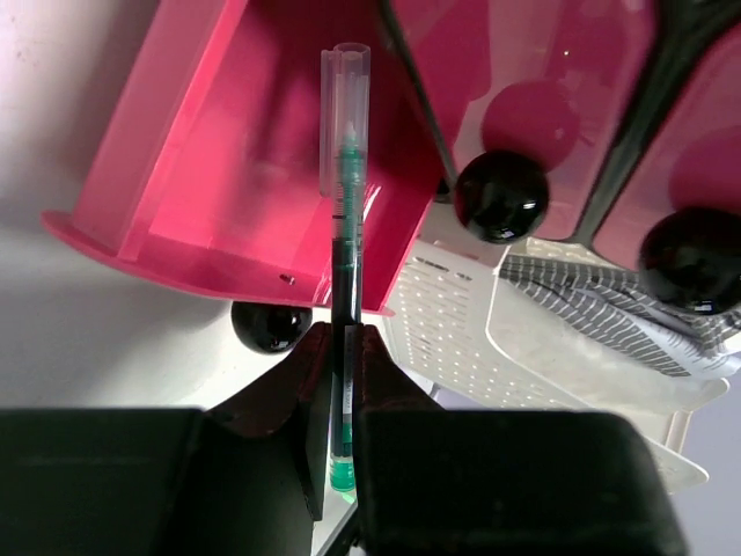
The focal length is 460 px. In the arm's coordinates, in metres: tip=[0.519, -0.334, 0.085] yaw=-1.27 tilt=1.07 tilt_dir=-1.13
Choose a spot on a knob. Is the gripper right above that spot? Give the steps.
Knob: pixel (500, 203)
Going straight down, the gripper lands at: (269, 300)
Offset right in the picture ≈ 0.041 m
Offset up in the picture ≈ 0.038 m
Picture right, in the arm's axes = (cos(yaw), sin(yaw)) = (cos(-1.27), sin(-1.27)) = (0.296, -0.955)
Picture up, in the arm's axes = (-sin(yaw), cos(yaw)) = (0.955, 0.296)
Move = offset right × picture right + offset up × picture up = 0.041 × (0.296, -0.955) + 0.038 × (0.955, 0.296) = (0.048, -0.028) m
Target = tip + move = (0.519, -0.334) + (0.048, -0.028) = (0.567, -0.362) m
Length of the move = √(0.048² + (-0.028)²) = 0.056 m
Lined up (within 0.02 m)? 0.056 ≥ 0.02, so no
